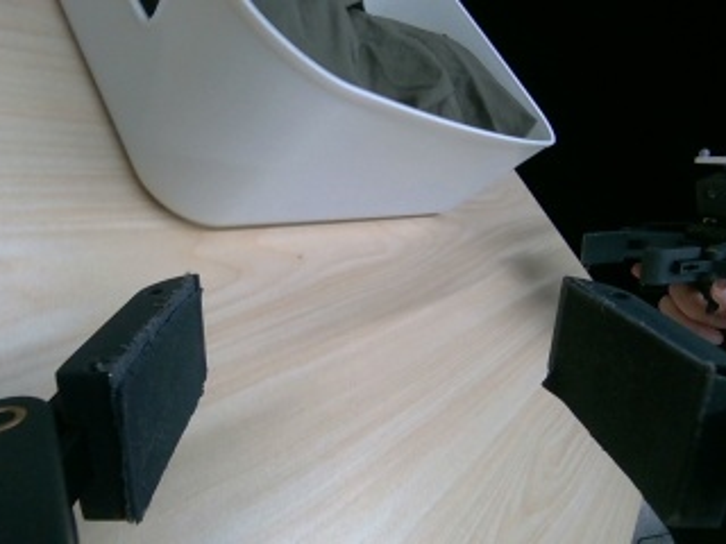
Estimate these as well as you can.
### distance from camera to point x=21, y=146? Use a full sentence.
Relative to the camera, point x=21, y=146 sits at a depth of 17.6 cm.

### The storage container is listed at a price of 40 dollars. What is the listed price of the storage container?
40 dollars

### Point x=497, y=202 — depth? Use a full sentence.
Point x=497, y=202 appears at a camera distance of 48.7 cm.

### Which one is closer to the lens, point x=450, y=139 or the tub at x=309, y=137, in this image? Use a full sentence.
Between point x=450, y=139 and the tub at x=309, y=137, the one more in the foreground is the tub at x=309, y=137.

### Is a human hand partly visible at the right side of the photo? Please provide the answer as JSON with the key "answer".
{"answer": "yes"}

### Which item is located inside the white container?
A dark grey-green piece of fabric is inside the white container.

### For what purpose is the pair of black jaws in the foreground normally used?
Gripping and holding objects

